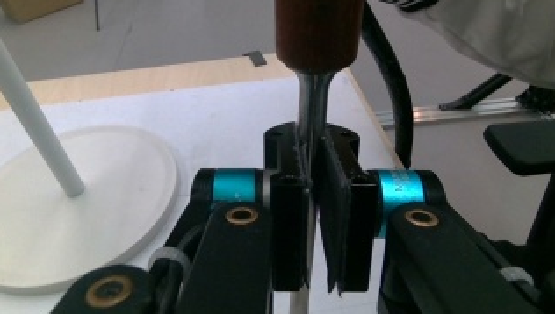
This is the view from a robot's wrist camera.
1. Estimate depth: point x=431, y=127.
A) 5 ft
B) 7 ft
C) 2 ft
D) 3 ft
A) 5 ft
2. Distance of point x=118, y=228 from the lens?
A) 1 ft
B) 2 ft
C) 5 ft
A) 1 ft
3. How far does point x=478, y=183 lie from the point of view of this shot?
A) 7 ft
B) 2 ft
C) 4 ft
C) 4 ft
